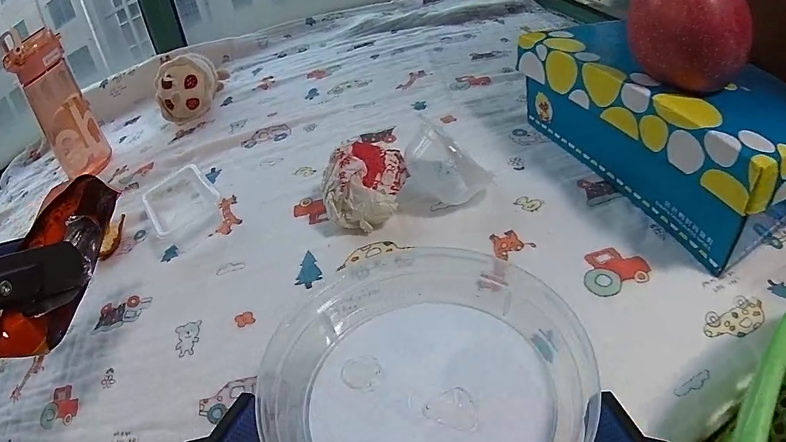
> Please compute the straight-line distance between the blue tissue box seen at (675, 132) and the red apple seen at (688, 29). [metres] Reply in plain English.
Roughly 0.062 metres in a straight line.
> How wide is the crumpled paper ball where the fingers would close on it, in metres? Reply in plain English.
I'd estimate 0.049 metres.
> Of the red apple and the crumpled paper ball, which sits deeper in the scene? Reply in plain English.
the crumpled paper ball
